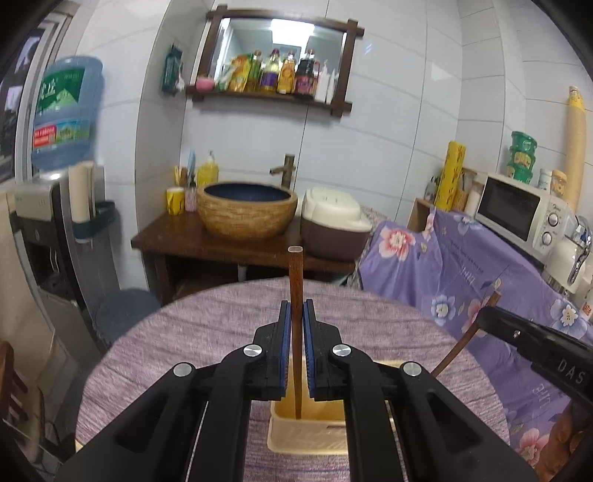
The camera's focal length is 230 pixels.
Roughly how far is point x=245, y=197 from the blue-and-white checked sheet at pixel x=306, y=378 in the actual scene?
I can't spot any blue-and-white checked sheet.

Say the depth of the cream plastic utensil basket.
17.0 centimetres

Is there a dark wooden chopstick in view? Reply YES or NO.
YES

